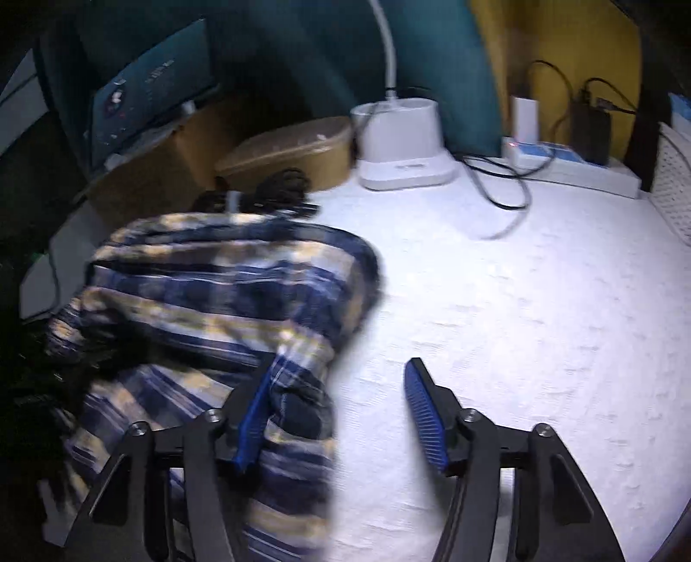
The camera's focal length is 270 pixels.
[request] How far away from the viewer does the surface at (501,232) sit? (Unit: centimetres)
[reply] 17.1 centimetres
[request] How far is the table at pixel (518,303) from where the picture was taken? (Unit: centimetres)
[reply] 13.3 centimetres
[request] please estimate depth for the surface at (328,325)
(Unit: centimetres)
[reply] 11.8 centimetres
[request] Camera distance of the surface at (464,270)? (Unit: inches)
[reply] 6.2 inches
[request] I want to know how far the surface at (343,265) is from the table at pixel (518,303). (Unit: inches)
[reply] 4.1 inches
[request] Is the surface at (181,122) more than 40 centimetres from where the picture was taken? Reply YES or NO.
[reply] NO
